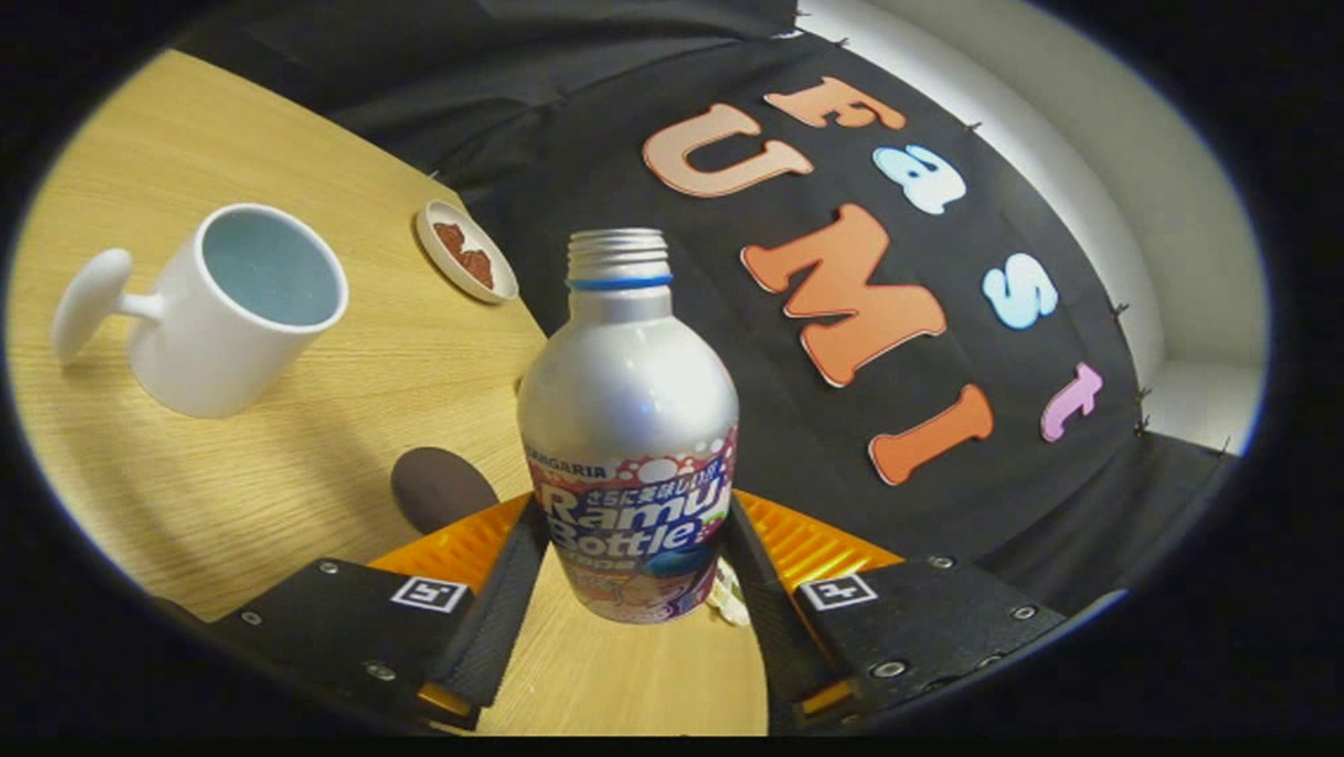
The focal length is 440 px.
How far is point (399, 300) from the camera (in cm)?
38.2
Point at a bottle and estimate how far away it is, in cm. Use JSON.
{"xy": [626, 394], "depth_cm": 10.4}
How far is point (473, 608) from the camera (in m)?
0.07
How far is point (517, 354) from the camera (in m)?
0.59
